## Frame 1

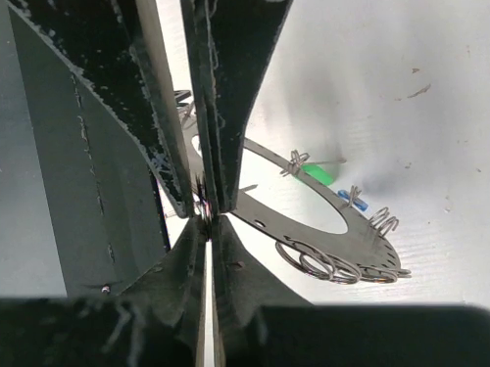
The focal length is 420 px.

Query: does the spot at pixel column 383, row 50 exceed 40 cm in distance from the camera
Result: no
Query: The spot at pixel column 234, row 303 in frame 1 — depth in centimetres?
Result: about 7.6 cm
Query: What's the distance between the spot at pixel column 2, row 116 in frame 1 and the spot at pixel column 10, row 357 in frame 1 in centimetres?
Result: about 48.9 cm
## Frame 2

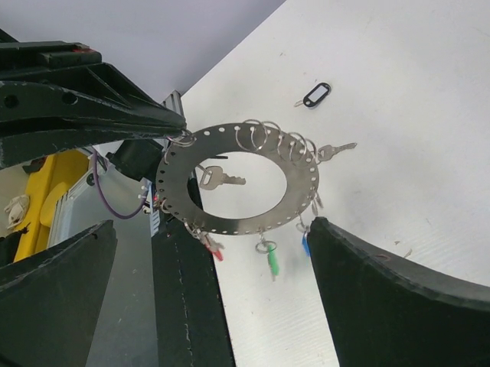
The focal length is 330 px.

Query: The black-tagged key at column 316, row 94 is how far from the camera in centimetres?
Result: about 52.4 cm
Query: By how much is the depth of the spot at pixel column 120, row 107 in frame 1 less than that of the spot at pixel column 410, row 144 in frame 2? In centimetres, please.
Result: 31.4 cm
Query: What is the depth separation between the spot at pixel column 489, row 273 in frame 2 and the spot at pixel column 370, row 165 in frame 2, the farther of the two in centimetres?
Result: about 11.8 cm
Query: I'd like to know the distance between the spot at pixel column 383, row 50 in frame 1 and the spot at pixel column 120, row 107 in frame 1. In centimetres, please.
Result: about 28.5 cm
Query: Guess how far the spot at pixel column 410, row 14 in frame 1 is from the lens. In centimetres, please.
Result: about 31.9 cm
